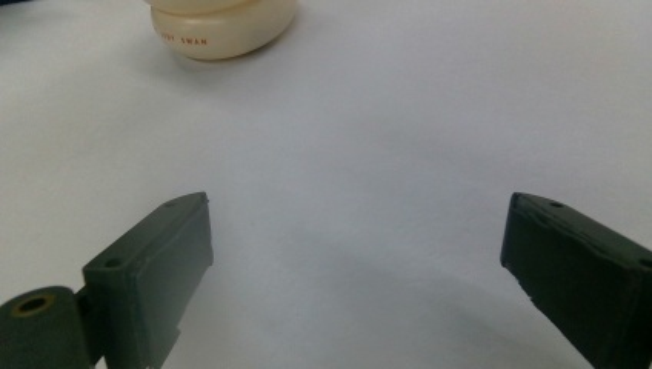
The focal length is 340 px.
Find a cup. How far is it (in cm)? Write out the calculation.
Pixel: (223, 29)
Endpoints: (156, 29), (283, 29)
Apparent span = 283 - 156 = 127 px
True span ≈ 8.2 cm
Distance from the camera = focal length · true span / apparent span = 340 · 8.2 / 127 = 22.0 cm
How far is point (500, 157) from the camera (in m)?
0.153
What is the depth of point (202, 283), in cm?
13.7
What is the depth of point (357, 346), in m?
0.116
